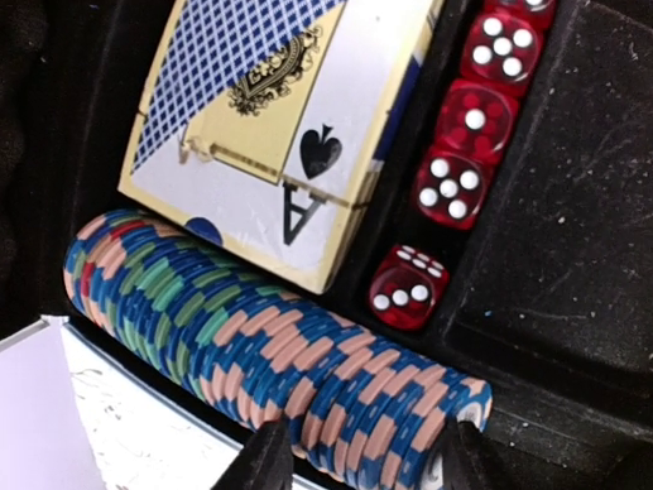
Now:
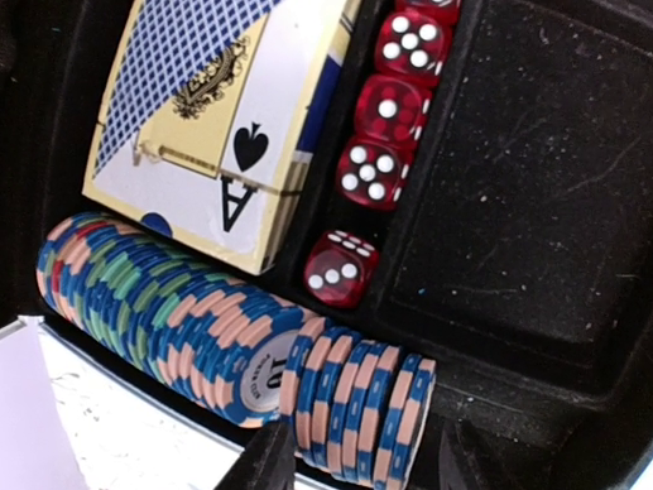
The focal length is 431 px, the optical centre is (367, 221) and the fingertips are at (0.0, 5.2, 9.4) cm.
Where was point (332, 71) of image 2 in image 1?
[414, 72]
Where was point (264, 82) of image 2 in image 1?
[338, 80]
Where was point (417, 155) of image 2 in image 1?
[499, 172]
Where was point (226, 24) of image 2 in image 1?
[294, 11]
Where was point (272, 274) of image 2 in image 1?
[332, 291]
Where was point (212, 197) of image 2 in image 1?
[272, 206]
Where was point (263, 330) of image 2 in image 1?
[322, 353]
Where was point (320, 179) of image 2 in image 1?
[391, 190]
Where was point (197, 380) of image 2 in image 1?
[245, 403]
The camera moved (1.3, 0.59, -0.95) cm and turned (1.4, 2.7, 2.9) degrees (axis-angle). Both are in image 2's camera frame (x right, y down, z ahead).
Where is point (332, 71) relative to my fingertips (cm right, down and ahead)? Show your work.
Match in image 1: (414, 72)
Lens distortion: small
Without the rotation = (414, 72) rotated by (-1.4, -2.7, -2.9) degrees = (386, 83)
Disparity in x = 386 - 332 = 54 px
Pixels from centre = 386 - 367 = 19 px
Depth = (focal length * move right - pixels from centre * move ahead) / disparity = (431 * 1.3 - 19 * (-0.95)) / 54 = (560.3 - (-18.05)) / 54 = 578.35 / 54 = 10.7 cm
Right of the camera ≈ -0.9 cm
Down from the camera ≈ -3.9 cm
Offset = (right, down, depth) - fingertips = (-0.9, -3.9, 10.7) - (0.0, 5.2, 9.4) = (-0.9, -9.1, 1.3) cm
Would the fingertips close on that exact spot? no
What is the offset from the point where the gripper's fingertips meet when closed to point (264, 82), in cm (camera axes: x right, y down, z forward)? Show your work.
Match in image 1: (338, 80)
Lens distortion: too large to triangulate
Estimated depth ≈ 9.7 cm
Right of the camera ≈ -2.5 cm
Down from the camera ≈ -3.3 cm
Offset = (right, down, depth) - fingertips = (-2.5, -3.3, 9.7) - (0.0, 5.2, 9.4) = (-2.5, -8.5, 0.3) cm
Would the fingertips close on that exact spot? no
